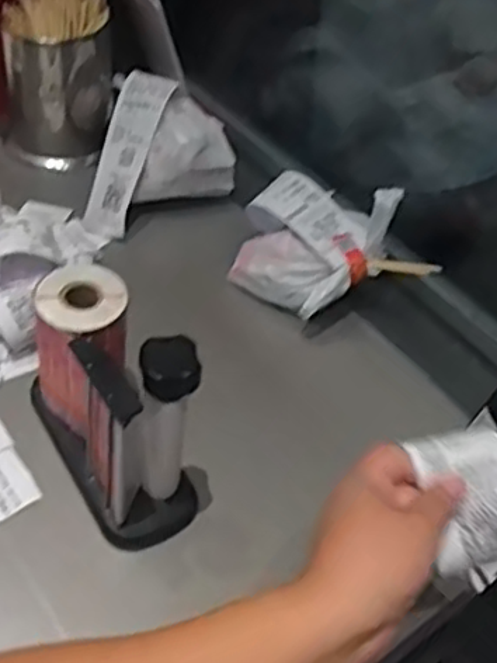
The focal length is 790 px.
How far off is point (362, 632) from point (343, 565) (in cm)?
2.9

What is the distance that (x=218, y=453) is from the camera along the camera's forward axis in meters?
0.675

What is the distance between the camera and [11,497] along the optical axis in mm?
617

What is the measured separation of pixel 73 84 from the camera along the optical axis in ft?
2.892

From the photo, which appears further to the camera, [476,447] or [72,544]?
[72,544]

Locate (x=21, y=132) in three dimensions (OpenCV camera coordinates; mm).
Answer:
(-281, -245, 936)

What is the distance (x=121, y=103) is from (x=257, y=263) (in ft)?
0.783

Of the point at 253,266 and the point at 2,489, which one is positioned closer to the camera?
the point at 2,489

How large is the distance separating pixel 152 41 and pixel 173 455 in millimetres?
527

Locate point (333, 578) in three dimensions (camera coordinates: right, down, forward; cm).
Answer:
(3.9, 11.5, 39.7)

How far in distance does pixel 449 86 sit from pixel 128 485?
774 millimetres

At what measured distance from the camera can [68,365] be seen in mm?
599

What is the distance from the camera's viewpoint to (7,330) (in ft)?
2.276

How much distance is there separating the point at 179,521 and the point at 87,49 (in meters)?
0.537

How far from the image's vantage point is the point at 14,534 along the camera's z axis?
23.80 inches

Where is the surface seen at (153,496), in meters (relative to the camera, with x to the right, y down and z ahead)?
(-0.072, 0.123, 0.608)

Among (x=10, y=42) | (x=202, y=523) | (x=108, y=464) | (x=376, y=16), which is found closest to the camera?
(x=108, y=464)

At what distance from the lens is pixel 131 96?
0.836 meters

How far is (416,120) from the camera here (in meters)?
1.073

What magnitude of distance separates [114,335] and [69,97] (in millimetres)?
405

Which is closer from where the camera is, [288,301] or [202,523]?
[202,523]

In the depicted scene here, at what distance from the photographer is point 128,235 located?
838mm

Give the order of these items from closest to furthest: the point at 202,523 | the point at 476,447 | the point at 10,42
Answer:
the point at 476,447
the point at 202,523
the point at 10,42
